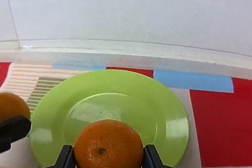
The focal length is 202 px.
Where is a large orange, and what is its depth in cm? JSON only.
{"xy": [108, 152], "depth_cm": 9.9}
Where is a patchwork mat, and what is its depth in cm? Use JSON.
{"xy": [242, 129], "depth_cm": 26.4}
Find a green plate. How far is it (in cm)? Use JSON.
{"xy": [53, 119], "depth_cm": 28.0}
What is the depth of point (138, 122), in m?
0.281
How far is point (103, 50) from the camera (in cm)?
36.0
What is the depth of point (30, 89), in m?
0.350
